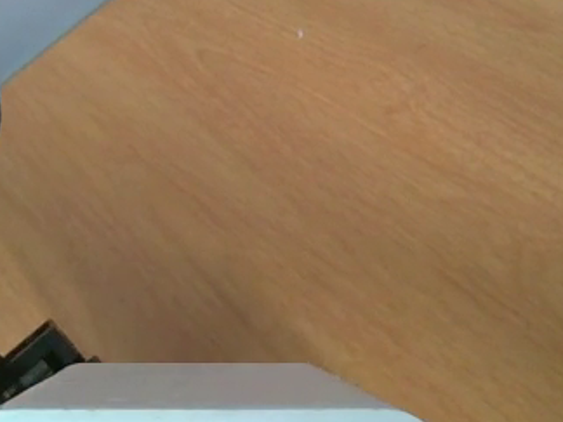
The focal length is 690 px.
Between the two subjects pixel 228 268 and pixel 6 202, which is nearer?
pixel 228 268

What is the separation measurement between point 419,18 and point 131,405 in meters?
0.458

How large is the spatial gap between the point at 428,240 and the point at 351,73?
145 millimetres

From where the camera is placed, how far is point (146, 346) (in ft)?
1.268

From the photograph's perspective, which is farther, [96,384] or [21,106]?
[21,106]

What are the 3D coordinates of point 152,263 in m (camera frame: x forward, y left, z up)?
(0.423, 0.081, -0.033)

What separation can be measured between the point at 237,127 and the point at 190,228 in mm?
84

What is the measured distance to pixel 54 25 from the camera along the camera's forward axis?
0.666 metres

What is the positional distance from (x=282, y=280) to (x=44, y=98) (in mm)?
292

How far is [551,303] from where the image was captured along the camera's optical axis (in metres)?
0.343

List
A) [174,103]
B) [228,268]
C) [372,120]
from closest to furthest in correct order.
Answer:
[228,268], [372,120], [174,103]

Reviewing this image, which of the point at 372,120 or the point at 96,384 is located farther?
the point at 372,120

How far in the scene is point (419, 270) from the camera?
1.219ft

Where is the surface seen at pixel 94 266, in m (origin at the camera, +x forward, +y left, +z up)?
(0.433, 0.121, -0.036)

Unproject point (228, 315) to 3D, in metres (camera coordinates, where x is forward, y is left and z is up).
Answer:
(0.386, 0.030, -0.059)

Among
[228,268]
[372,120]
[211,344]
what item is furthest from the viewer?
[372,120]

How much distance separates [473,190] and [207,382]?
1.071ft

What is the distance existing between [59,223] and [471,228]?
0.269 m

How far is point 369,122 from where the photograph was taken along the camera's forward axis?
1.452 ft

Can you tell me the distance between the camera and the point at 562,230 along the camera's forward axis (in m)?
0.364

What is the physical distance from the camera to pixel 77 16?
0.677 m

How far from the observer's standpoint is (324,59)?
1.602ft

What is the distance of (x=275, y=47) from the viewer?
0.511 m
